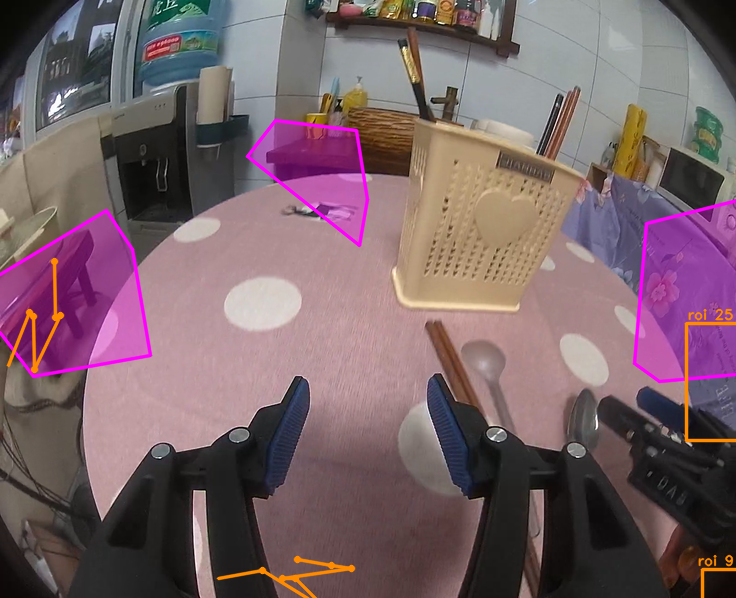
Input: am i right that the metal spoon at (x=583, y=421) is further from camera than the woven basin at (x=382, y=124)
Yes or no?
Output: no
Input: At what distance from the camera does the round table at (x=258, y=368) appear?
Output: 185 mm
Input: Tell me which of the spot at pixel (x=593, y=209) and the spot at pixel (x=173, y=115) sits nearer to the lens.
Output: the spot at pixel (x=173, y=115)
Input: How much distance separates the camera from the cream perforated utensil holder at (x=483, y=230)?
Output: 199 mm
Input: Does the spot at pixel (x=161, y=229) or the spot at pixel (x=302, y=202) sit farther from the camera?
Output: the spot at pixel (x=161, y=229)
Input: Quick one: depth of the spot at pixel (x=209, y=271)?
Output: 260 mm
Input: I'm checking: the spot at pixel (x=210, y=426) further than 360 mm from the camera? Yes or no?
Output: no
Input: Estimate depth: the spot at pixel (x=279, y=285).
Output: 256 mm
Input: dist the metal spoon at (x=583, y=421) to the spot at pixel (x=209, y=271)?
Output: 367 mm
